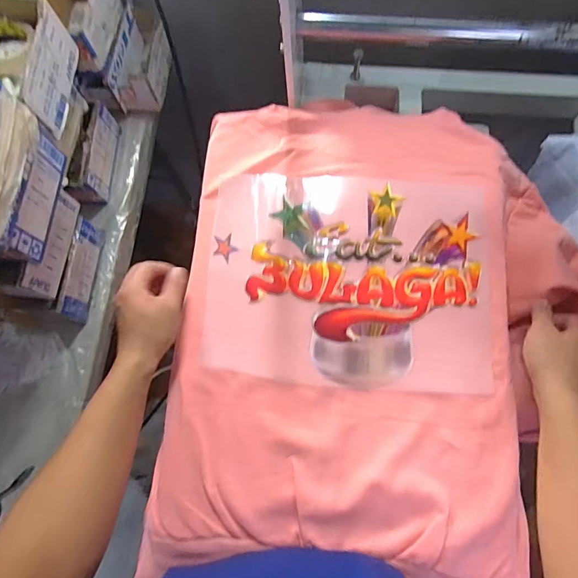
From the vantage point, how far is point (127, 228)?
27.78 inches

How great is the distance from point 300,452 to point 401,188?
36.1cm

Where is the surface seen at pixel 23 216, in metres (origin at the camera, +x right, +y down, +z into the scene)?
(-0.307, -0.084, 0.470)

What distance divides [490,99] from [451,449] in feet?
2.339

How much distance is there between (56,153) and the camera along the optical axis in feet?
1.688

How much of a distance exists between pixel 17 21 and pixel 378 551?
2.657 ft

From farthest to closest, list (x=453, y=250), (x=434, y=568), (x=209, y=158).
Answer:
(x=209, y=158), (x=453, y=250), (x=434, y=568)

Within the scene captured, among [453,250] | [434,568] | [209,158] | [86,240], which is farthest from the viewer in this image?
[86,240]

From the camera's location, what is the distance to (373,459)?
0.442 meters

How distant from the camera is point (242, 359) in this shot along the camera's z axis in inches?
18.94

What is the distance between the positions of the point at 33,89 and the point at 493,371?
66.2 centimetres

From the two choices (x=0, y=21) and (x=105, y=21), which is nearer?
(x=0, y=21)

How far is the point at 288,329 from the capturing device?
488 mm

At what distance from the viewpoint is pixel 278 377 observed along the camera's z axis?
47.4 cm

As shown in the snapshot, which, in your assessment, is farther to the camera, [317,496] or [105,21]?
[105,21]

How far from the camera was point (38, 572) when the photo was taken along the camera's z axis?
308 millimetres

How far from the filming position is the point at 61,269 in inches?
23.05

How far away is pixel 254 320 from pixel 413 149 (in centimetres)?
31.8

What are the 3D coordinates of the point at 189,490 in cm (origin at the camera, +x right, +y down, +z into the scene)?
(-11.2, 22.9, 44.8)

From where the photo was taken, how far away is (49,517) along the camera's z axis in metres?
0.331

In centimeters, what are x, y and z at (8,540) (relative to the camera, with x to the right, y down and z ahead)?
(-22.0, 19.8, 31.4)

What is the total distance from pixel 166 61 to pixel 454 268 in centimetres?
63.3

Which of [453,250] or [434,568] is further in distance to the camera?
[453,250]
